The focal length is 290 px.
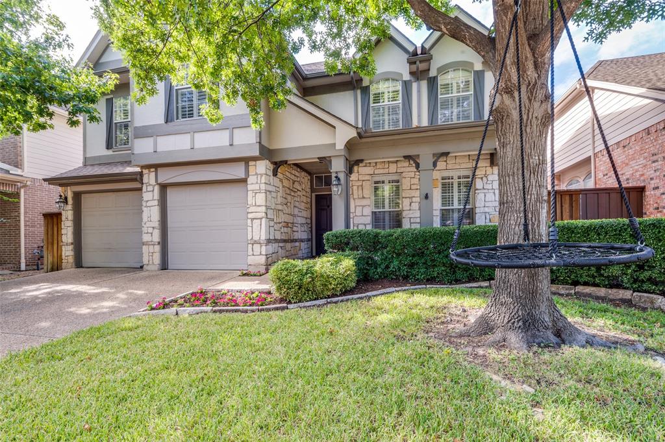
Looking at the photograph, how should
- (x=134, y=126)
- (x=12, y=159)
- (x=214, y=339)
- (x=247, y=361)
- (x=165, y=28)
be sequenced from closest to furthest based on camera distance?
1. (x=247, y=361)
2. (x=214, y=339)
3. (x=165, y=28)
4. (x=134, y=126)
5. (x=12, y=159)

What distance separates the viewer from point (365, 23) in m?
5.14

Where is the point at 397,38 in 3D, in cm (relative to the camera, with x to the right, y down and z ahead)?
(172, -482, 770)

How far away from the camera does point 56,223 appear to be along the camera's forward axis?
877cm

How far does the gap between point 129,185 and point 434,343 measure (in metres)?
8.72

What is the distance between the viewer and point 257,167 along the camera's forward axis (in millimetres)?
7230

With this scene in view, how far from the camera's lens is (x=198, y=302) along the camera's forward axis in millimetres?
4441

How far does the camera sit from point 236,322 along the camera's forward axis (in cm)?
356

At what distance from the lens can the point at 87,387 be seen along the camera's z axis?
2.19 metres

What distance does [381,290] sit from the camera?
4777 millimetres

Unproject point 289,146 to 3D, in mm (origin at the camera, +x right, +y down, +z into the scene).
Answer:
(-1099, -1900, 7414)

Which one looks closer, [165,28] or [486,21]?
[165,28]

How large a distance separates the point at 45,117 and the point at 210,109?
138 inches

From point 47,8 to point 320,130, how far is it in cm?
598

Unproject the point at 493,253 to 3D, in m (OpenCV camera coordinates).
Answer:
(1.32, 0.26, 2.38)

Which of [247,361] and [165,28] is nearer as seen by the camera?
[247,361]

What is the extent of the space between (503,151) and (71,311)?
605 centimetres

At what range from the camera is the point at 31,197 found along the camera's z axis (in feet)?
31.9

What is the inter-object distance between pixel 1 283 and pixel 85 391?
705 cm

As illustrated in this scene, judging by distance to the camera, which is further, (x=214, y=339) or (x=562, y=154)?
(x=562, y=154)

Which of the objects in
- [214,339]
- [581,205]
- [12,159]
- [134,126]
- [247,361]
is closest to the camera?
[247,361]

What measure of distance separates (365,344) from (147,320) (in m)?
2.83

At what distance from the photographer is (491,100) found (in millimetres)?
2814
